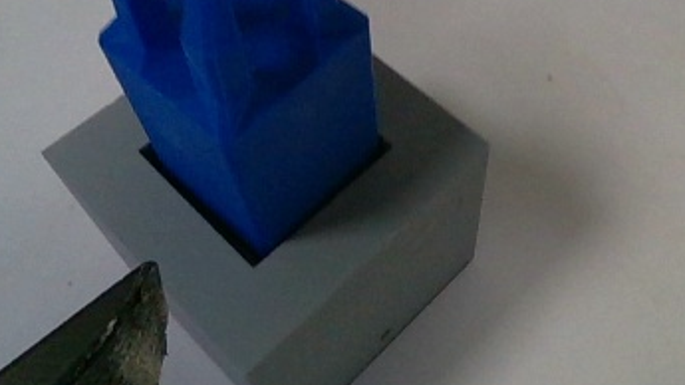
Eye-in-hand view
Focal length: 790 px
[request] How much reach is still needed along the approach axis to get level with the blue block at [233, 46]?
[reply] It's 7.0 cm.
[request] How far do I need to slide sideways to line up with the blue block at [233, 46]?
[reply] 4.6 cm left, roughly.
